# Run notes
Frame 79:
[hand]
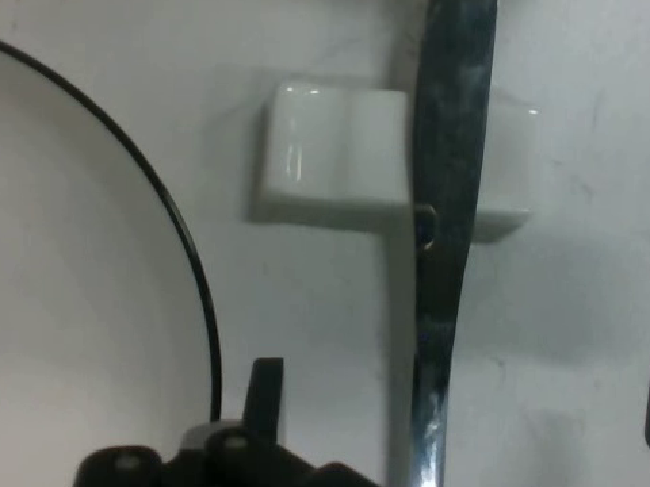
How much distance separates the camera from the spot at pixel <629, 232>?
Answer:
Roughly 0.222 m.
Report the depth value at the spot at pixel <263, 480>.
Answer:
It's 0.117 m away.
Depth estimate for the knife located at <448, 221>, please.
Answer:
Estimated at 0.206 m.
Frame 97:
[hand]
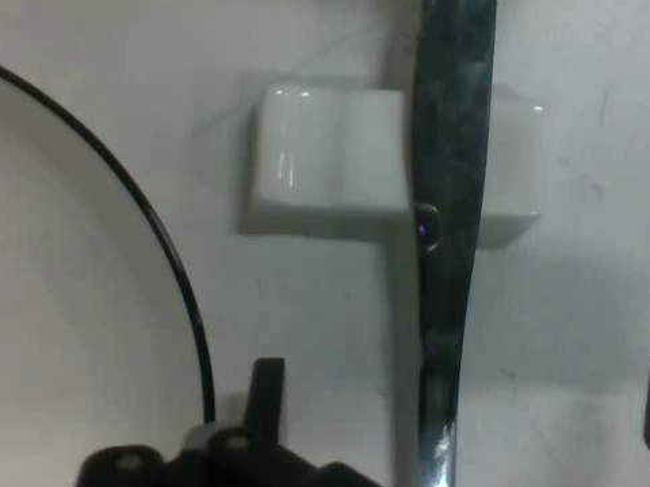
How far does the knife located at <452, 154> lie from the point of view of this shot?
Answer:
The knife located at <452, 154> sits about 0.191 m away.
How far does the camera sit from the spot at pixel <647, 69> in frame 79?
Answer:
It's roughly 0.226 m from the lens.
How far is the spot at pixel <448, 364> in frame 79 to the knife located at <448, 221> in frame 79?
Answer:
They're about 0.037 m apart.
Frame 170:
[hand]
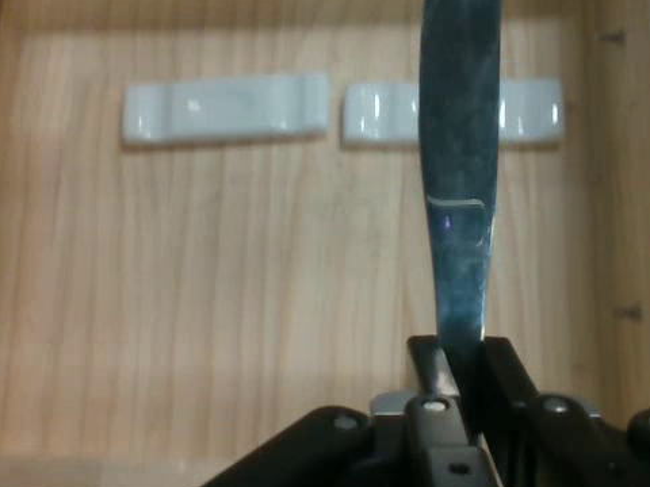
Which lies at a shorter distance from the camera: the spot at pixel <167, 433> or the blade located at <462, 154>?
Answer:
the blade located at <462, 154>
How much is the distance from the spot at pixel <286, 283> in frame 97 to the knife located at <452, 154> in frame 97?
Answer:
Around 0.053 m, point to point.
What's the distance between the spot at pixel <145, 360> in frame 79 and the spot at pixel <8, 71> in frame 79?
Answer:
Roughly 0.081 m in a straight line.
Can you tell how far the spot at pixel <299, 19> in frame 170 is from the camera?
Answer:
I'd estimate 0.464 m.
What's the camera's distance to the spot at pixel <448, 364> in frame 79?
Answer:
That's 0.210 m.
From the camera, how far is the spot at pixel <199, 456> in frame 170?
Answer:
0.408 m or so.
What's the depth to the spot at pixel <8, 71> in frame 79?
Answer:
That's 0.206 m.
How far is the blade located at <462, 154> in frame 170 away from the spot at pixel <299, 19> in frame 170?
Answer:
approx 0.320 m
